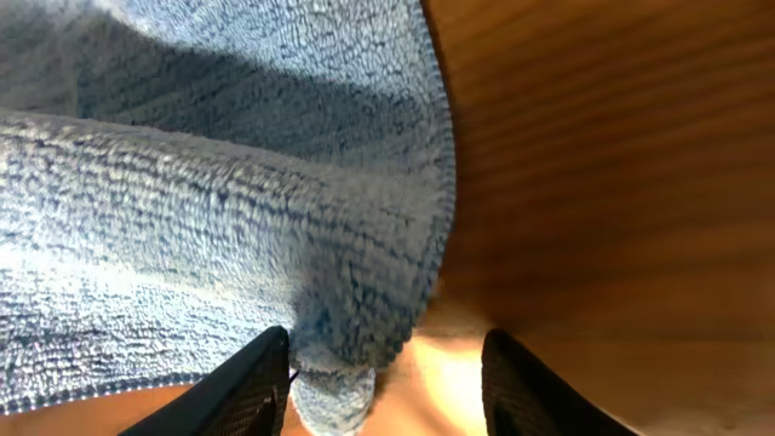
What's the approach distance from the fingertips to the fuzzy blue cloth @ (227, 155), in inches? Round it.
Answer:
1 inch
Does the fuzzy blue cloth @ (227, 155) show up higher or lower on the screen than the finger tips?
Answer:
higher
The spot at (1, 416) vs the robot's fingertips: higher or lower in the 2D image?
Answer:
lower
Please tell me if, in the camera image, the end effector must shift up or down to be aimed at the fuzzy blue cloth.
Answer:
up
